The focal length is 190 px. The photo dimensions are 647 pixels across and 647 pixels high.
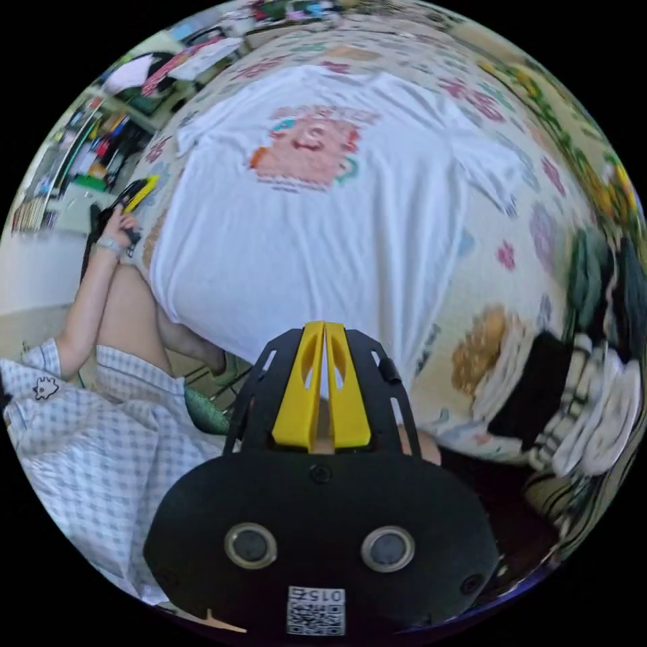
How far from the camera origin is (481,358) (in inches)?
9.67

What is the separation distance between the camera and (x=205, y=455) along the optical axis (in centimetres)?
25.2

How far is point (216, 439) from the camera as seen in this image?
30.8cm
